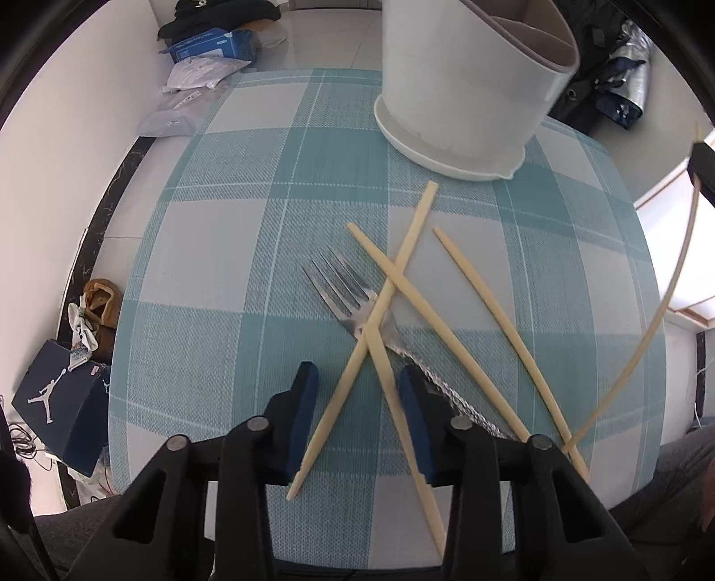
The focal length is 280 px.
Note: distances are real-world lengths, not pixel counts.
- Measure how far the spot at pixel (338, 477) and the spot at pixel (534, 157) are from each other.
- Roughly 10.4 in in a straight line.
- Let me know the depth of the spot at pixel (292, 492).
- Looks like 4.2 in.
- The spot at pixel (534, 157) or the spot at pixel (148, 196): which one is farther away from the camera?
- The spot at pixel (148, 196).
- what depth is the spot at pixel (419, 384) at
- It's about 3.9 in away.
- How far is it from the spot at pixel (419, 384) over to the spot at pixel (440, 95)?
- About 5.3 in, straight-line.
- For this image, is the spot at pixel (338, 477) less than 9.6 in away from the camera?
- yes
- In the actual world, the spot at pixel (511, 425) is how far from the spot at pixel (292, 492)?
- The distance is about 4.5 in.
